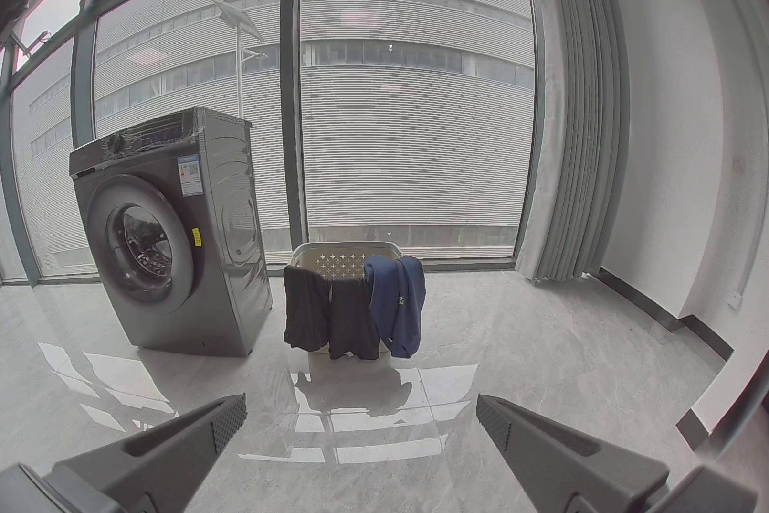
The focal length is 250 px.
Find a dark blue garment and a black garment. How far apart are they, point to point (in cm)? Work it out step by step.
Dark blue garment: at (397, 282), depth ≈ 71.3 cm
Black garment: at (352, 330), depth ≈ 77.1 cm
Offset in the image plane ≈ 20.3 cm
Depth offset = 77.1 − 71.3 = 5.8 cm
Distance = √(offset in the image plane² + depth offset²) = √(20.3² + 5.8²) = 21.1 cm
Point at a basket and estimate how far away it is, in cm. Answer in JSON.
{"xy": [327, 259], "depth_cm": 97.8}
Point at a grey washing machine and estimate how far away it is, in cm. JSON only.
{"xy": [164, 190], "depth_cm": 57.4}
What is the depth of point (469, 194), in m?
1.416
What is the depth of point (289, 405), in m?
0.687
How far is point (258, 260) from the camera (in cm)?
100.1
